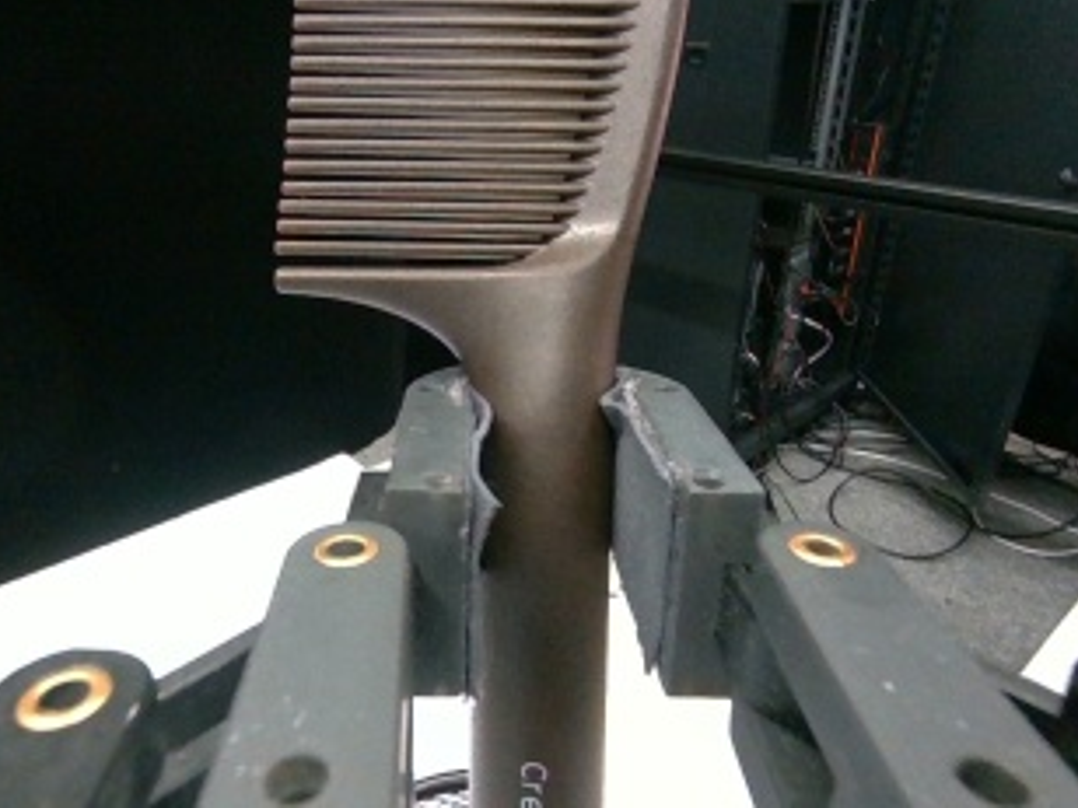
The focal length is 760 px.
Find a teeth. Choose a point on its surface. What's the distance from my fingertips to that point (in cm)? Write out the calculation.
Where the fingertips would meet: at (538, 431), depth ≈ 11.2 cm
Teeth: at (456, 64), depth ≈ 9.3 cm
Forward = object depth - fingertip depth = 9.3 - 11.2 = -1.9 cm
Right of the fingertips ≈ -1.1 cm
Down from the fingertips ≈ -4.6 cm
Straight-line distance = sqrt(forward^2 + right^2 + down^2) = sqrt((-1.9)^2 + (-1.1)^2 + (-4.6)^2) = 5.1 cm
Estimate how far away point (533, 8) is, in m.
0.09
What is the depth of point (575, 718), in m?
0.11
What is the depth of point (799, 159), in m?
1.59
